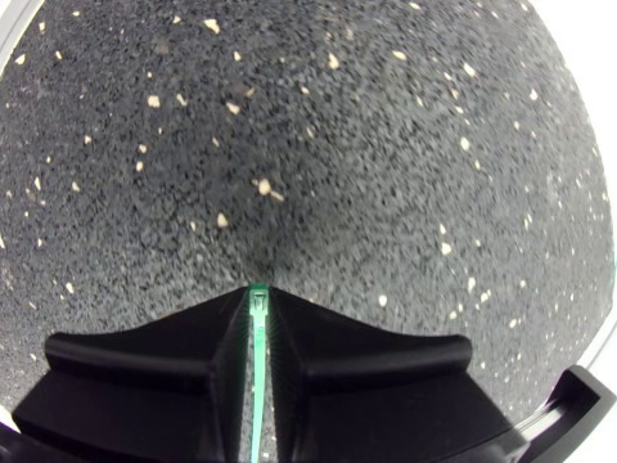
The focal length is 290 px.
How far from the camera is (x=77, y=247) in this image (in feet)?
0.355

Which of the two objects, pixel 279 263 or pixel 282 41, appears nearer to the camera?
pixel 282 41

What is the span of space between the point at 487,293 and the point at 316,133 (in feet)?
0.439

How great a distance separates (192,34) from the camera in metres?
0.090

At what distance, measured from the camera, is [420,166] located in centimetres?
11.9

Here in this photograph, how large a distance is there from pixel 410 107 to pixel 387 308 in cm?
9.3

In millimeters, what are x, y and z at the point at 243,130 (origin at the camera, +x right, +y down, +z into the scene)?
(-24, -39, 105)

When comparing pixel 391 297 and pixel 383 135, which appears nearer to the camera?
pixel 383 135

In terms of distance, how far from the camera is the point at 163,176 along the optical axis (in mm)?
106

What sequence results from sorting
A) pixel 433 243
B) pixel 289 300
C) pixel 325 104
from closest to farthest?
pixel 289 300 → pixel 325 104 → pixel 433 243

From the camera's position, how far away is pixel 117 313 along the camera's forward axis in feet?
0.398

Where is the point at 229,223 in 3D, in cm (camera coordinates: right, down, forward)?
(-3.2, -0.3, 11.5)

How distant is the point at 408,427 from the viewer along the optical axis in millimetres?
31

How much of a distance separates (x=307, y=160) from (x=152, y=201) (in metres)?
0.066

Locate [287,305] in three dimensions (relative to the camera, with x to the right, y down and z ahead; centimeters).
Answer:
(-0.6, 2.1, 7.9)

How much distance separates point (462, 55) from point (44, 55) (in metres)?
0.202

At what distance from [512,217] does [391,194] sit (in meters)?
0.082

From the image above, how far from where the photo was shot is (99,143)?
0.317 ft

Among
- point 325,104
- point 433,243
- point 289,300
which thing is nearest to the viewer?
point 289,300

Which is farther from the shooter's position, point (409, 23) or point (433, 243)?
point (433, 243)

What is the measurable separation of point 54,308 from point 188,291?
0.091 meters

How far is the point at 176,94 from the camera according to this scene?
9.7 centimetres

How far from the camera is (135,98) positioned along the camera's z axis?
9.4 centimetres
